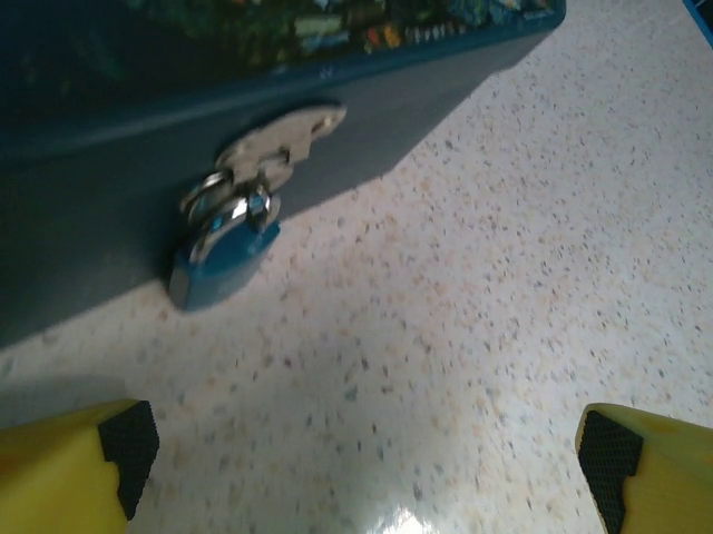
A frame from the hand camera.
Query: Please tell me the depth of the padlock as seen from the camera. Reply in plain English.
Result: Relative to the camera, the padlock sits at a depth of 9.3 cm.
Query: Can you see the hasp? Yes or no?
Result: yes
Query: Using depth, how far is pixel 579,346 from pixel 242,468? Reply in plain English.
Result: Pixel 242,468 lies at a distance from pixel 579,346 of about 14.0 cm.
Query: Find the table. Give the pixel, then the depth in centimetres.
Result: 478,289, 16.1 cm
